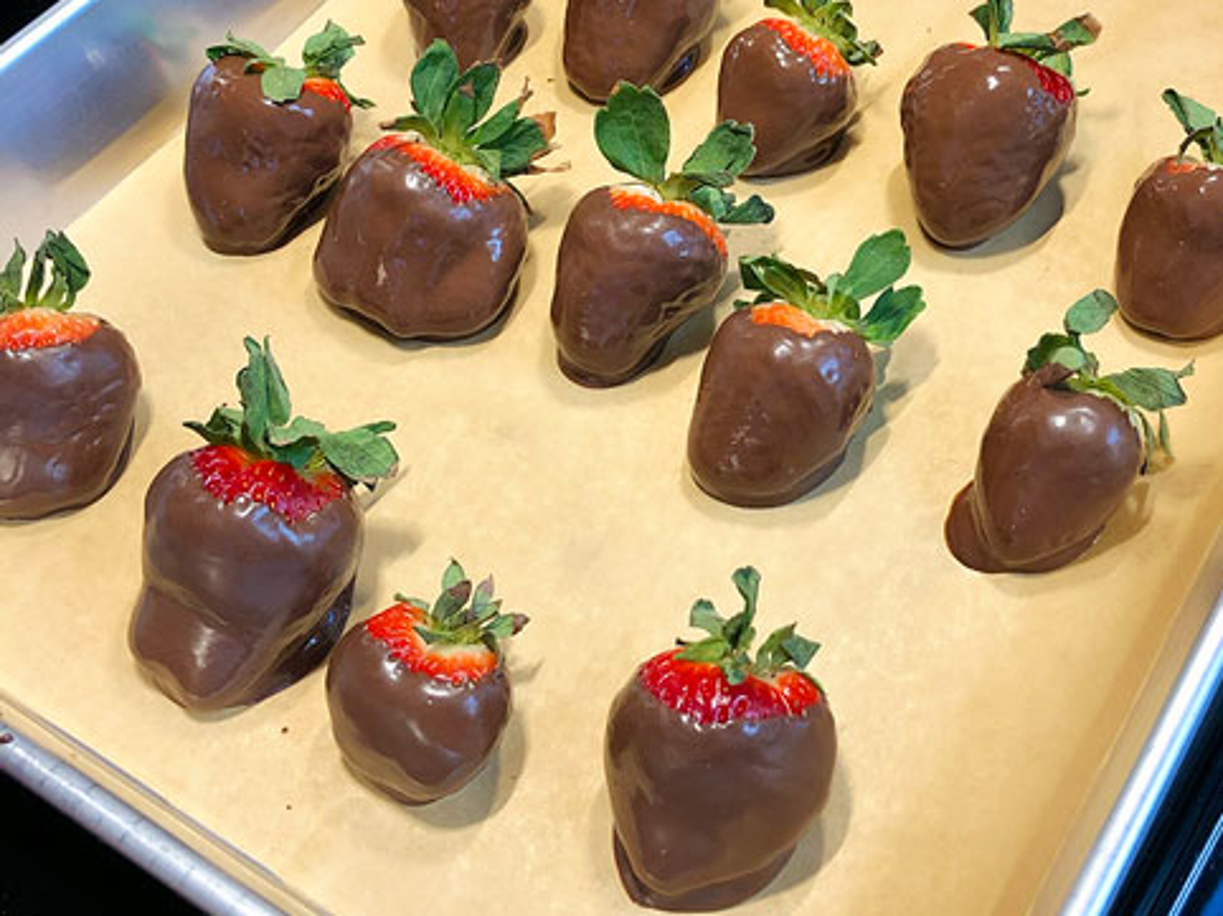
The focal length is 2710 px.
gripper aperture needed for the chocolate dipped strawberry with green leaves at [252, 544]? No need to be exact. 2 inches
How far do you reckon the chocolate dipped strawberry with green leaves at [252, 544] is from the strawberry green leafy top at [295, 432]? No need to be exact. 1 inch
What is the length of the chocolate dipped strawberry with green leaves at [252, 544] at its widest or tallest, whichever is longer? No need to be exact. 3 inches
